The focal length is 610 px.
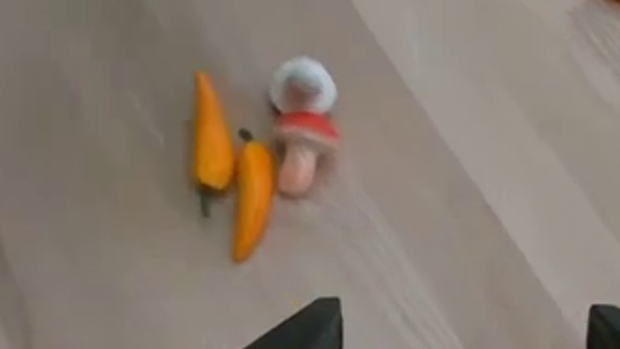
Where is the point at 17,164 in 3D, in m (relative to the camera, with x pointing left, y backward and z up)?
(0.116, -0.271, 0.003)

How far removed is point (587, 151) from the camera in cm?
29.0

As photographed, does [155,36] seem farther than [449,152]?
Yes

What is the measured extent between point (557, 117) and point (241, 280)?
0.176 meters

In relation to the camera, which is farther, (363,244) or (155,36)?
(155,36)

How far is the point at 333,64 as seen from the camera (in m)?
0.306

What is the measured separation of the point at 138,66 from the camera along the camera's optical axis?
298 mm

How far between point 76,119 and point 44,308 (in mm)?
84

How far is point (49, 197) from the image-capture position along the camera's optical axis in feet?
0.869

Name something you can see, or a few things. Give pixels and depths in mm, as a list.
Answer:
- orange peppers (254,199): 257 mm

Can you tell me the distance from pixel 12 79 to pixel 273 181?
0.121m

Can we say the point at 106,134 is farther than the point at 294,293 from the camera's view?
Yes

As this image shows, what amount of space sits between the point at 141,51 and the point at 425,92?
0.439ft

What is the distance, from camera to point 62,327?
0.785 ft

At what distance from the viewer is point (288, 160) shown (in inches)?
10.45

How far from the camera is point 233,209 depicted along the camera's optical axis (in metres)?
0.266

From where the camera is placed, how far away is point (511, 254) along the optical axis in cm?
26.2

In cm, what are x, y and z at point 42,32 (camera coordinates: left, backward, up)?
(11.8, -30.4, 6.3)
